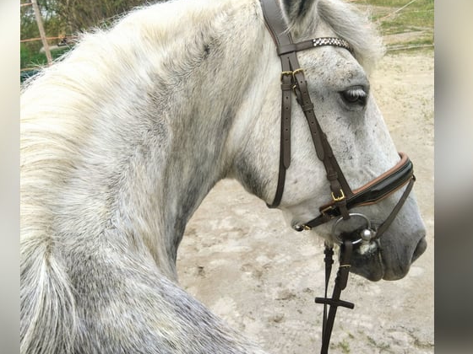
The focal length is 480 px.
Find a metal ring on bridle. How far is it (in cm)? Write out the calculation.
Position in the image: (363, 233)
Edge pixels: (339, 217), (372, 238)
Size in pixels = √((372 - 339)² + (238 - 217)²) = 39 px
Physical size ≈ 7.5 cm
Depth = focal length × physical size / size in pixels = 480 × 7.5 / 39 = 92.3 cm
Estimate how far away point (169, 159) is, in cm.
80.2
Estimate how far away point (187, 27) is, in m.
0.845
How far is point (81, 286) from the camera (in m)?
0.603
